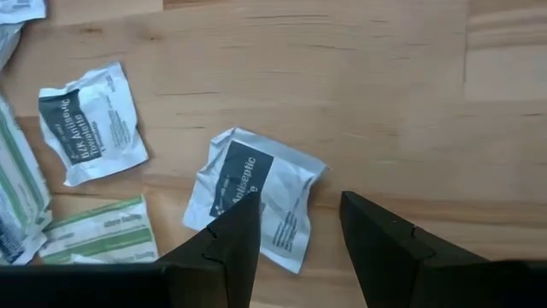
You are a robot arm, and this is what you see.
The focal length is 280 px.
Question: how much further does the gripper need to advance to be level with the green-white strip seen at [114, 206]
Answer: 0.9 inches

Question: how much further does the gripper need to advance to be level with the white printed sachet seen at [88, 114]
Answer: 1.3 inches

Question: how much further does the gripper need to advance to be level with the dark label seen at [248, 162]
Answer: 0.4 inches

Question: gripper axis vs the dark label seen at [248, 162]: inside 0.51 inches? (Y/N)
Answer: N

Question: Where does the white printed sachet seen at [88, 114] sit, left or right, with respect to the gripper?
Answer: Left

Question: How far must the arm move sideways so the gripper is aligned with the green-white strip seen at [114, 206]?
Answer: 3.6 inches to the left

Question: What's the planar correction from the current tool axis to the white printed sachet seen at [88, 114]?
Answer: 4.0 inches to the left, 1.1 inches up

